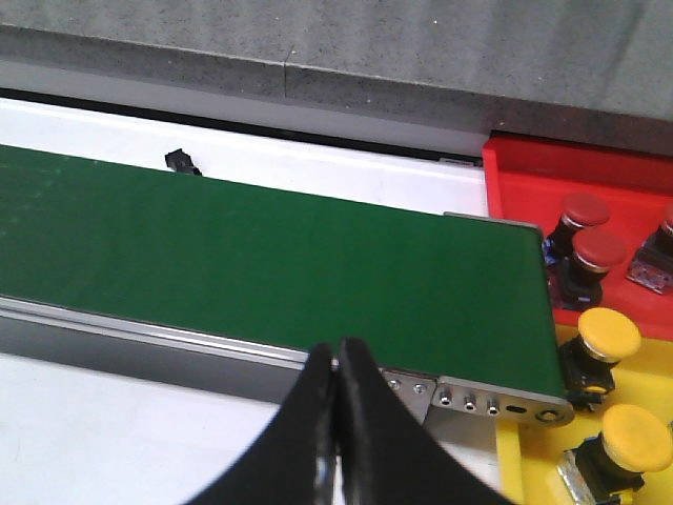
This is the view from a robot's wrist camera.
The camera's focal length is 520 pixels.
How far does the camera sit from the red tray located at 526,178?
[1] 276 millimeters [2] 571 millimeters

2

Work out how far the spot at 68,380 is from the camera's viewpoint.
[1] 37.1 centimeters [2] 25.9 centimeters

1

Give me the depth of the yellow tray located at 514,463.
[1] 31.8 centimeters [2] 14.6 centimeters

1

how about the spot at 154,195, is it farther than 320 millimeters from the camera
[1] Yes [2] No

1

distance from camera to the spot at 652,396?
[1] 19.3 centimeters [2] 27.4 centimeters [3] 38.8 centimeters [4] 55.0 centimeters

3

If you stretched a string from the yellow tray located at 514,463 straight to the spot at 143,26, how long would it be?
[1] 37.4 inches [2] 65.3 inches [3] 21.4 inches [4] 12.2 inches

3

